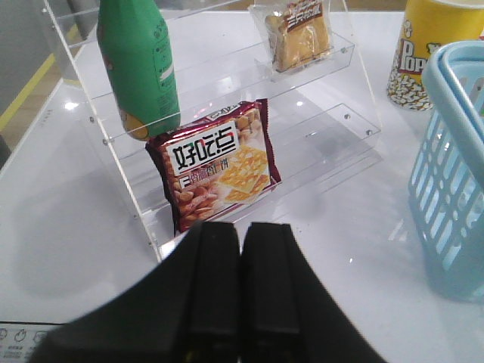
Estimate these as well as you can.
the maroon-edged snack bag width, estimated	135mm.
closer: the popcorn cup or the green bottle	The green bottle.
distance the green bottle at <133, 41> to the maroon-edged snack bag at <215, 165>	150mm.
